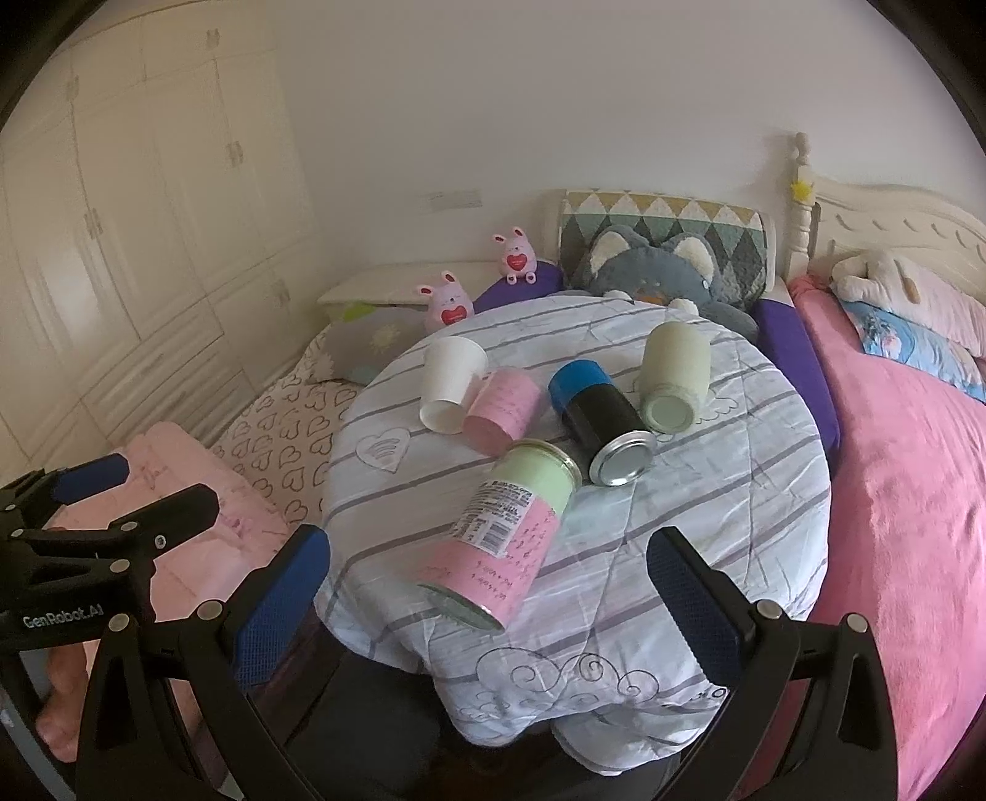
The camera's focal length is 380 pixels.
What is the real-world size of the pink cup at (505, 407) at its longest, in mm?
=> 85 mm
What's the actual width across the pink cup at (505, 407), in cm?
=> 5.3 cm
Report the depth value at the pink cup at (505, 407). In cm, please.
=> 33.1 cm
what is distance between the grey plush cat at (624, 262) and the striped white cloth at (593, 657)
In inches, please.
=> 38.2 in
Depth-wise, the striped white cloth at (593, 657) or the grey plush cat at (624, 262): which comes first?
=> the striped white cloth
